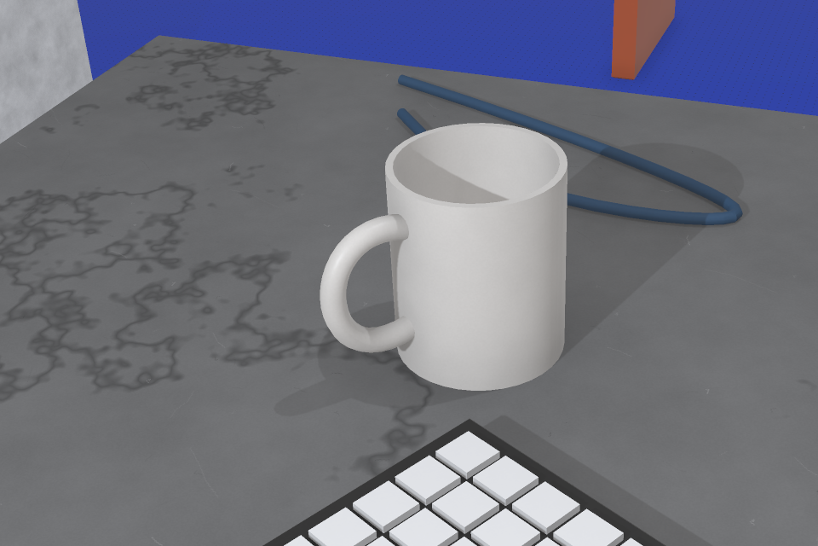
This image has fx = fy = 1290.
Q: How far apart are the spot at pixel column 448, row 493 and the mug at pixel column 466, row 258 in real space, point to point (centimetres)?
A: 9.1 centimetres.
Q: Depth to the mug at pixel column 466, row 258, please. (Unit: centimetres)
A: 48.1 centimetres.
Q: depth of the spot at pixel column 602, row 525
(Unit: centimetres)
A: 42.2 centimetres.
Q: Compute the norm of the vector from the spot at pixel column 727, row 19 to the spot at pixel column 66, row 240. (Unit: centimetres)
A: 270.1 centimetres.
Q: Range to the spot at pixel column 454, row 452 (centimetres)?
A: 45.7 centimetres.
Q: which one is more distant the spot at pixel column 356, row 385 or the spot at pixel column 448, row 493
A: The spot at pixel column 356, row 385.
Q: Give the depth of the spot at pixel column 727, row 19 relative to the camera. (Unit: centimetres)
A: 309.8 centimetres.
